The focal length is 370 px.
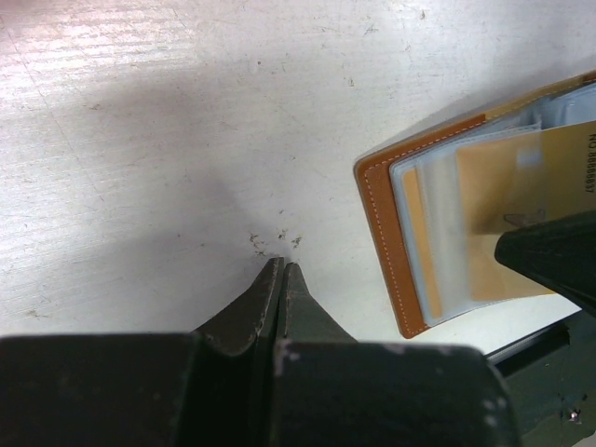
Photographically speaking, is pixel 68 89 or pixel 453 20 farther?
pixel 453 20

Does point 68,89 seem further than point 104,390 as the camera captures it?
Yes

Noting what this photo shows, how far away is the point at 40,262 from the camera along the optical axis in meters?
0.12

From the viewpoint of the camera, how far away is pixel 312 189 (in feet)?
0.48

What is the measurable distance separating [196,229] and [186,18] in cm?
6.9

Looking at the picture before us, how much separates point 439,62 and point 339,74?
1.86 inches

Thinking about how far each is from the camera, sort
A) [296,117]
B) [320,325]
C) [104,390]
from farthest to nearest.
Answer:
1. [296,117]
2. [320,325]
3. [104,390]

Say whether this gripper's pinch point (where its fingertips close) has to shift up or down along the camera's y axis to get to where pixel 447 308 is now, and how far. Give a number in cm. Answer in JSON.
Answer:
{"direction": "down", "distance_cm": 2.5}

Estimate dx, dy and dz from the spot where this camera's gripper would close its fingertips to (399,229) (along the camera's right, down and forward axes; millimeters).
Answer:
(51, -16, 16)

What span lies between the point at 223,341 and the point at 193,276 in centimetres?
7.2

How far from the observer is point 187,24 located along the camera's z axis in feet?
0.37

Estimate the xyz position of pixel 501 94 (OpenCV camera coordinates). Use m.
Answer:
(0.096, -0.062, 0.169)

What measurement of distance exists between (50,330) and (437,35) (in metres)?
0.18

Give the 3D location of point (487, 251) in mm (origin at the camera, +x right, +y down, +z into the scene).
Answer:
(88, 11, 167)

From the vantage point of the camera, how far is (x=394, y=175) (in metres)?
0.15

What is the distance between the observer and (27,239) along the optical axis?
0.11m

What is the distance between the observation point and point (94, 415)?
0.03 m

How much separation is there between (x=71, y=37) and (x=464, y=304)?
19.6 centimetres

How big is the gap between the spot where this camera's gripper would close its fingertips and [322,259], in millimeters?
20

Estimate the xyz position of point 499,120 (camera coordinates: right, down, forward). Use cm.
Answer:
(8.6, -4.5, 15.4)

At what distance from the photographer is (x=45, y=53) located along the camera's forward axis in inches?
3.97

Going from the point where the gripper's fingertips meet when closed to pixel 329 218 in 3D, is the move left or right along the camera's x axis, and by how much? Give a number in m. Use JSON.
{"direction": "right", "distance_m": 0.019}

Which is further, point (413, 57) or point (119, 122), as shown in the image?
point (413, 57)

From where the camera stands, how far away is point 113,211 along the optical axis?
0.12 meters

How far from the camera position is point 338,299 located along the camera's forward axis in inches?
6.70

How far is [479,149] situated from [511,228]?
0.04 m

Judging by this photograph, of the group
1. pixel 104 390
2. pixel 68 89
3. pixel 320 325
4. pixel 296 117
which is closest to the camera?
pixel 104 390
